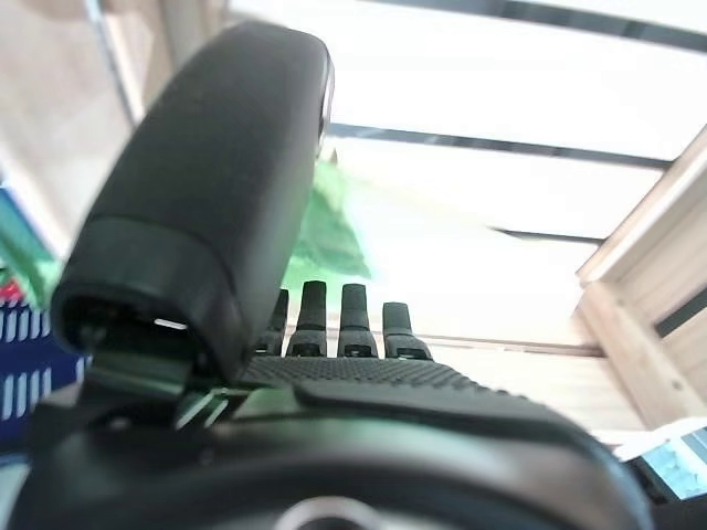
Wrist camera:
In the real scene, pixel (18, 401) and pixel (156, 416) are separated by 59.1 centimetres, point to point.
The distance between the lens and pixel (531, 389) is 26.3 centimetres.
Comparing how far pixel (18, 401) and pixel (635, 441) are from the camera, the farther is pixel (18, 401).
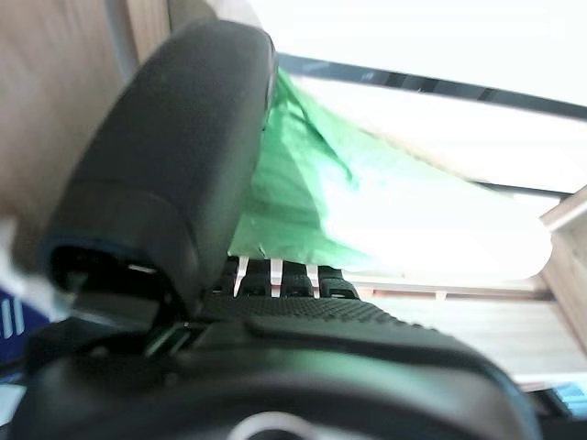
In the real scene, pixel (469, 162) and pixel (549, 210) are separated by 12.1 centimetres, point to point.
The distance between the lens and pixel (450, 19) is 14.8 centimetres.
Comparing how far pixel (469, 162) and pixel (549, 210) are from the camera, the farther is pixel (549, 210).
